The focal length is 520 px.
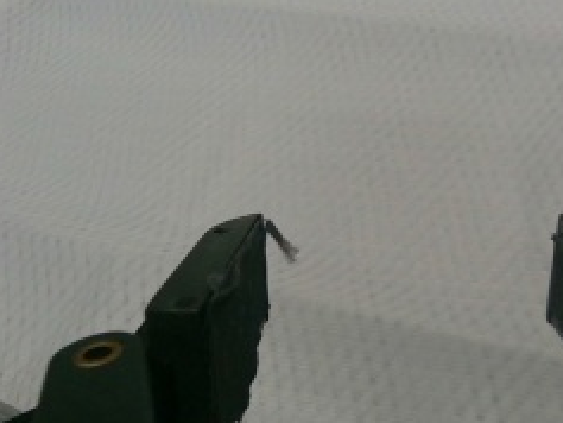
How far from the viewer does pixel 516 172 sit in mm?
202

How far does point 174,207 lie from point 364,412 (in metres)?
0.123

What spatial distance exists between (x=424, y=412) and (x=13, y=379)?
0.520ft

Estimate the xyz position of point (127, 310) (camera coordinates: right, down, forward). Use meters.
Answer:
(-0.061, 0.040, 0.219)

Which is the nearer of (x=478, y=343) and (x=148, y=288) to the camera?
(x=478, y=343)

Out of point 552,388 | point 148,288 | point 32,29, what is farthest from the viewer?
point 32,29

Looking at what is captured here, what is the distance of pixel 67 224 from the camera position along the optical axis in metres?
0.251

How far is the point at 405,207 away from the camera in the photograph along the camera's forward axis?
0.209 metres

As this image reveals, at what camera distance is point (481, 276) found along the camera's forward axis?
0.610ft

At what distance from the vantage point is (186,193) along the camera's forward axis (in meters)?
0.243

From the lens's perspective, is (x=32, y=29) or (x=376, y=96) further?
(x=32, y=29)

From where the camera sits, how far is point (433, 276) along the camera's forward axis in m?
0.191

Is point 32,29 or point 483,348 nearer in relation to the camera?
point 483,348

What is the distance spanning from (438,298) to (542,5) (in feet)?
0.540

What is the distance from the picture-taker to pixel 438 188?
20.9cm

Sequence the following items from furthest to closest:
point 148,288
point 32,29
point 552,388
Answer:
point 32,29 > point 148,288 > point 552,388

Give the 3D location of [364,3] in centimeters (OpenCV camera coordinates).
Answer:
(4.5, -11.2, 27.6)

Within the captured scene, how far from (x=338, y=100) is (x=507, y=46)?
86mm

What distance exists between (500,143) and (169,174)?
0.494 feet

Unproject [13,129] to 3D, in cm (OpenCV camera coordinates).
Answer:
(-13.9, -4.3, 29.8)

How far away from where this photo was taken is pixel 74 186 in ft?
0.865

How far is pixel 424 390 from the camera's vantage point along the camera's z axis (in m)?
0.171

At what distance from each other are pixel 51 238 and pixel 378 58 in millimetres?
174
